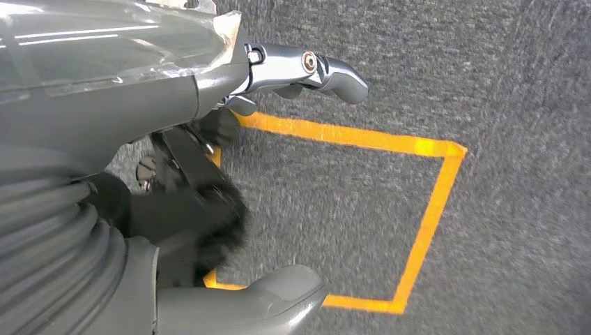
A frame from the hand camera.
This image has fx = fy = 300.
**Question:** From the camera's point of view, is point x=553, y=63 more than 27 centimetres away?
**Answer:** No.

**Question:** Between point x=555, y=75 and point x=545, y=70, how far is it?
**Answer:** About 0.7 centimetres.

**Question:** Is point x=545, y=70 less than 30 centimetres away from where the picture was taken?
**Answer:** Yes.

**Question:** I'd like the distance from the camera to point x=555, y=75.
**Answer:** About 18.9 centimetres.

